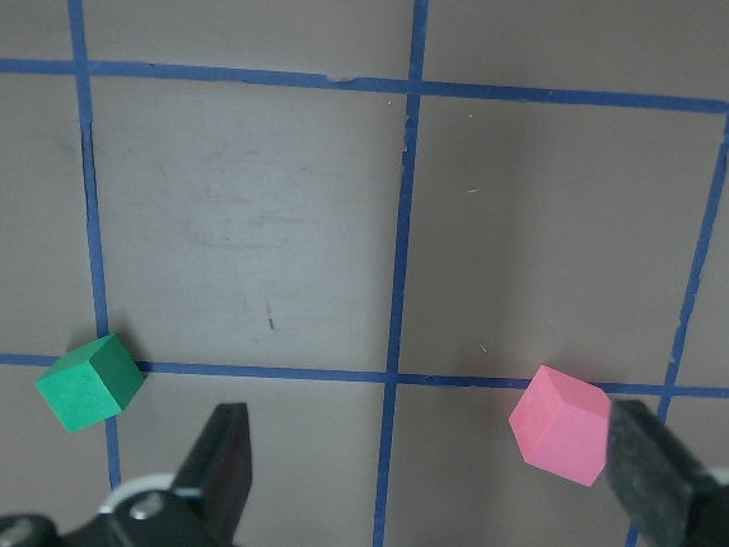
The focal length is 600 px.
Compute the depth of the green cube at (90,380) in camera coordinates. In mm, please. Close to 456 millimetres.
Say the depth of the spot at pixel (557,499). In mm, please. It's roughly 546 millimetres from the lens.
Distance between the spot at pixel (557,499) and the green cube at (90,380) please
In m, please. I'd say 0.415 metres.
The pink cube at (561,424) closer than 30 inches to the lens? yes
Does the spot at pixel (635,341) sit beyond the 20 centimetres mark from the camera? yes
